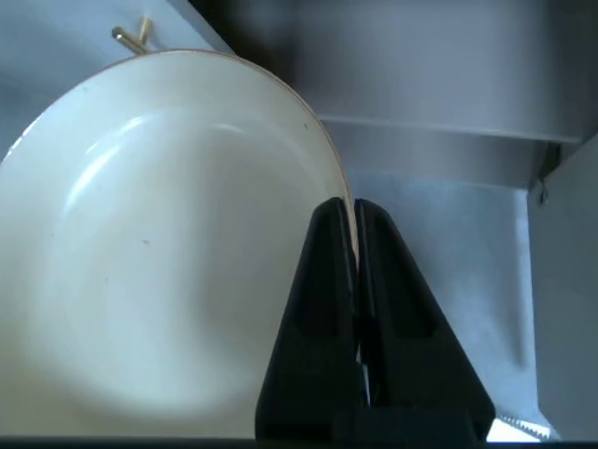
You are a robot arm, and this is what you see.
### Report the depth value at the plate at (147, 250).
It's roughly 16.6 cm from the lens.

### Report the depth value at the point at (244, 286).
It's roughly 15.5 cm from the lens.

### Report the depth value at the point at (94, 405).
It's roughly 15.0 cm from the lens.

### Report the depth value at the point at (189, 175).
It's roughly 16.7 cm from the lens.

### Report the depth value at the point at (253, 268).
It's roughly 15.4 cm from the lens.

